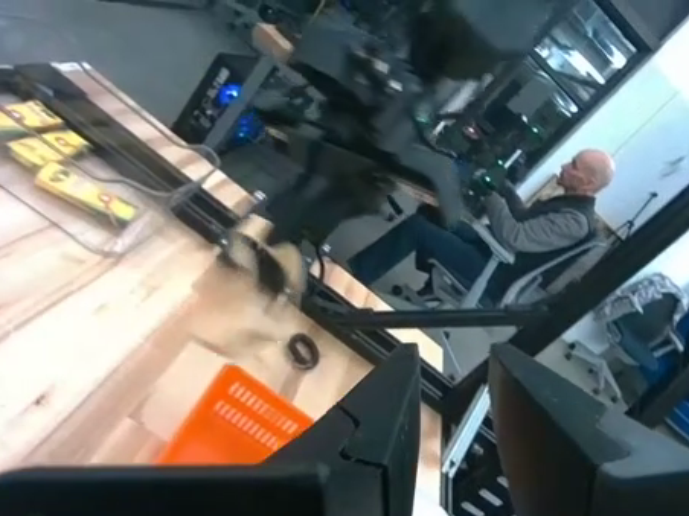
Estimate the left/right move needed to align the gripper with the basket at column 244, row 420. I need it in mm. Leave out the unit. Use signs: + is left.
179
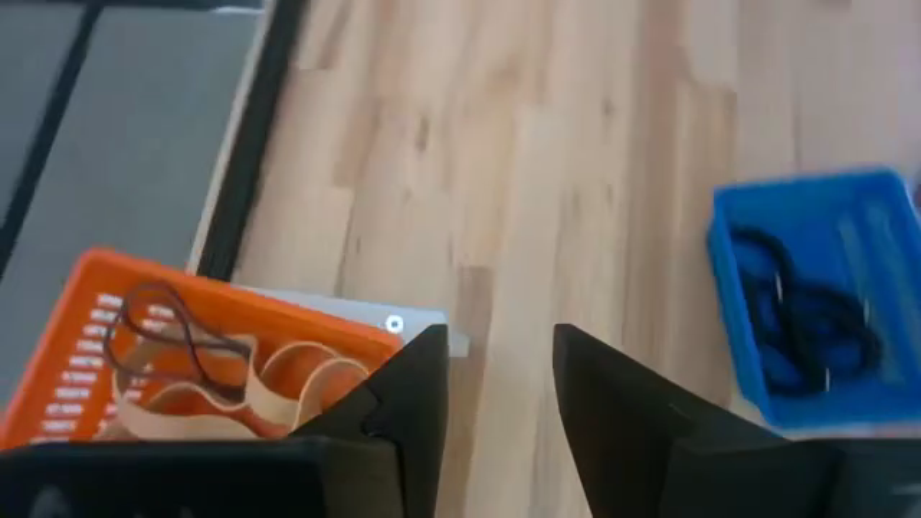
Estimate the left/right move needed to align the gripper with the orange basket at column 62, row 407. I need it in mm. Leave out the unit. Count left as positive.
201
